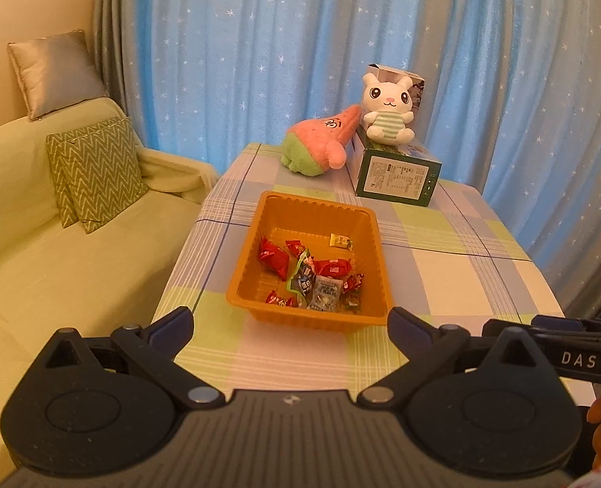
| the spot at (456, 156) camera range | 95.3 cm. |
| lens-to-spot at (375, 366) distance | 37.2 cm. |
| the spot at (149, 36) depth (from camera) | 97.2 cm. |
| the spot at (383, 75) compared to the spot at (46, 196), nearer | The spot at (383, 75). |
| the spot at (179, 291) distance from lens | 42.2 cm. |
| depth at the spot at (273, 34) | 83.7 cm. |
